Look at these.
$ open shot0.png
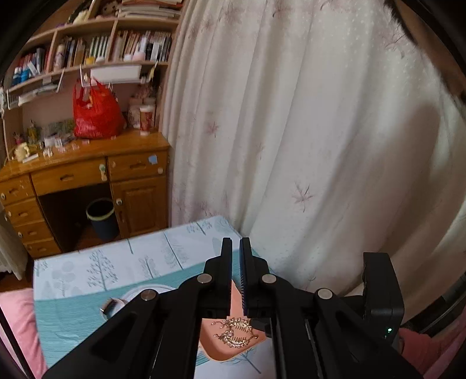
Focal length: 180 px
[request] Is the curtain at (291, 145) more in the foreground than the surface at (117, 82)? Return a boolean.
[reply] True
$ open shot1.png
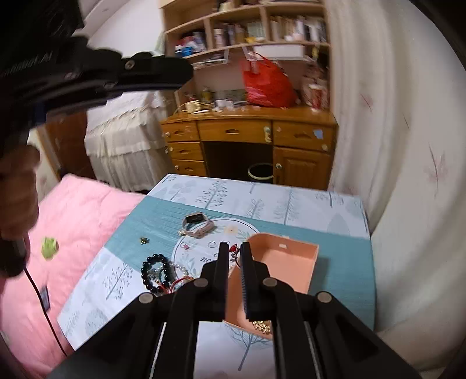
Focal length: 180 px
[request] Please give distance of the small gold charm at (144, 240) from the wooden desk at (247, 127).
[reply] 82.5 cm
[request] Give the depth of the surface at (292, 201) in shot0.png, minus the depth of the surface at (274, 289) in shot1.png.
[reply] 31.1 cm
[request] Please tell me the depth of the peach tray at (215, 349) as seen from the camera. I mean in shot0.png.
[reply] 25.5 cm
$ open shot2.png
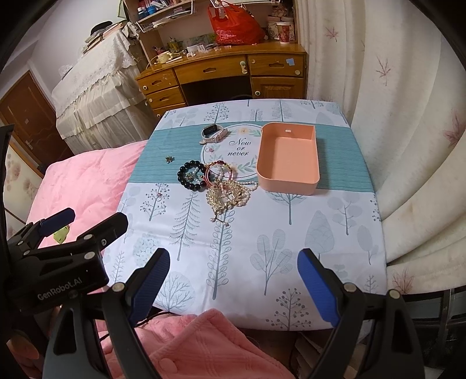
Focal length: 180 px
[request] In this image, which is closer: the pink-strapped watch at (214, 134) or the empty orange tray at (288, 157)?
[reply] The empty orange tray
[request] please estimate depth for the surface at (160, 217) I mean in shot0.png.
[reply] 111.2 cm
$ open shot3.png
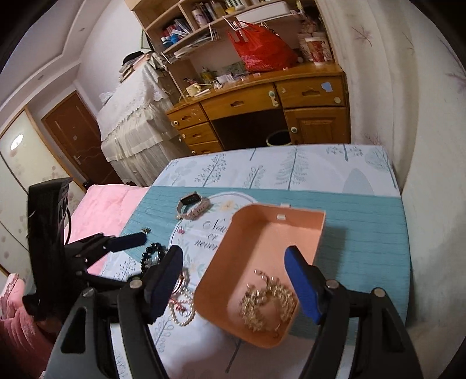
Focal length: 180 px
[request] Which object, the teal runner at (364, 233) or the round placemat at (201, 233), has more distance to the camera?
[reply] The round placemat
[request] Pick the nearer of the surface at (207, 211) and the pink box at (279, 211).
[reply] The pink box at (279, 211)
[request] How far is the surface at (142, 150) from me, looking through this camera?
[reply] 150.8 cm
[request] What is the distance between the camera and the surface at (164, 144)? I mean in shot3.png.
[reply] 132.4 cm
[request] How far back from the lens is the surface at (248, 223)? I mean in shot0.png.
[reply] 60.3 cm
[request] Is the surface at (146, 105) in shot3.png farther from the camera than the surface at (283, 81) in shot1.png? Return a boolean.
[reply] True
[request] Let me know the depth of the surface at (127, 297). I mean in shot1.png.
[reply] 28.9 cm
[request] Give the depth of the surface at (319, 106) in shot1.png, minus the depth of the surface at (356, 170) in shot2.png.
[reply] 52.6 cm
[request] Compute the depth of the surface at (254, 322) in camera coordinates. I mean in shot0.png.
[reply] 16.4 cm
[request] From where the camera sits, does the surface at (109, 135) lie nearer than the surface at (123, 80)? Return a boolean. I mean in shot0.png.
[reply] False
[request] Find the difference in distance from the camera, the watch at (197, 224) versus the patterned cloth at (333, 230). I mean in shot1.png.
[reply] 7.6 cm
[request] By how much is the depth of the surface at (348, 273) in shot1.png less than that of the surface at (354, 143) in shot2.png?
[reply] 12.3 cm
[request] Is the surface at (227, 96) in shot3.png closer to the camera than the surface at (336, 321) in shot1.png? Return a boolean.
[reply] False
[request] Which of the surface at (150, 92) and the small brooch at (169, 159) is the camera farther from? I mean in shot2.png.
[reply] The surface at (150, 92)
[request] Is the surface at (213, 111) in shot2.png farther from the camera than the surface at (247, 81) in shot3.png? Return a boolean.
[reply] False
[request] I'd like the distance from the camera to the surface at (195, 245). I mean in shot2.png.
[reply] 34.4 cm
